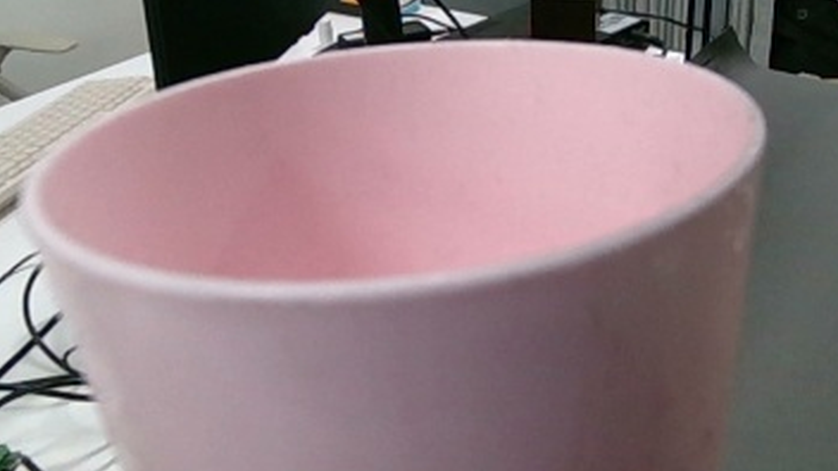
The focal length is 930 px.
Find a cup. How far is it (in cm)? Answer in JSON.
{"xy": [432, 338], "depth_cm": 6.5}
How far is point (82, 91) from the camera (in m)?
1.184
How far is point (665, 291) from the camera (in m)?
0.072
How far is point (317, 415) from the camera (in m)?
0.067
